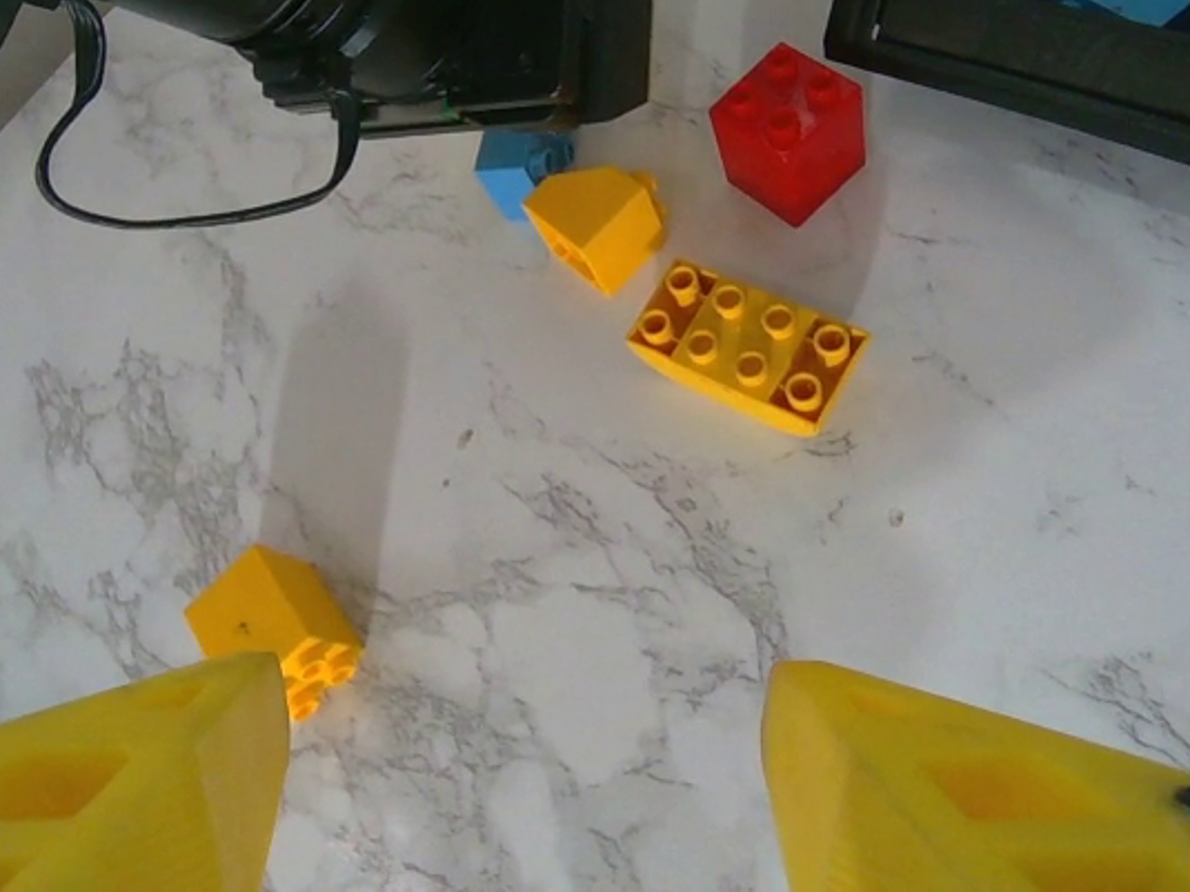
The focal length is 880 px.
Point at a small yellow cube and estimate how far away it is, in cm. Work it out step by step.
Pixel: (272, 628)
Edge pixels: (222, 572), (331, 686)
Apparent span = √((331 - 222)² + (686 - 572)²) = 158 px
Actual span ≈ 4.9 cm
Distance = focal length · actual span / apparent span = 880 · 4.9 / 158 = 27.3 cm
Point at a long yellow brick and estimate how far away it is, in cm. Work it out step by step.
Pixel: (748, 343)
Edge pixels: (650, 300), (839, 388)
Apparent span = √((839 - 650)² + (388 - 300)²) = 208 px
Actual span ≈ 6.2 cm
Distance = focal length · actual span / apparent span = 880 · 6.2 / 208 = 26.2 cm
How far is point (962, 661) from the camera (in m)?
0.217
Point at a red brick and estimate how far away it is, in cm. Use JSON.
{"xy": [788, 127], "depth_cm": 24.9}
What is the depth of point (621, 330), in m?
0.290
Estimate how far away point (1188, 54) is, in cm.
21.3
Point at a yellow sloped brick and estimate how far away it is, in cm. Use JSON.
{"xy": [592, 225], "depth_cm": 27.2}
